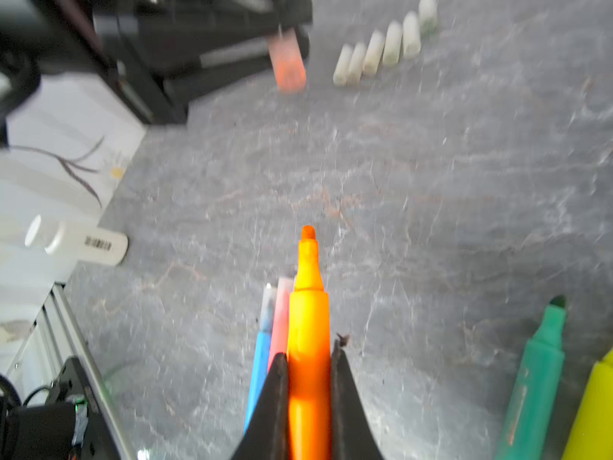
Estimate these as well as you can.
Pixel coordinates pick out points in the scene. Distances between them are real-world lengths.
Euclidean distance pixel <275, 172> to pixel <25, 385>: 55 centimeters.
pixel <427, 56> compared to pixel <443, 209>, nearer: Pixel <443, 209>.
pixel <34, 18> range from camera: 10 centimeters.
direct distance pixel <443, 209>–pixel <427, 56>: 14 centimeters.
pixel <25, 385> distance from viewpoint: 44 centimeters.
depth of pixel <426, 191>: 20 centimeters.
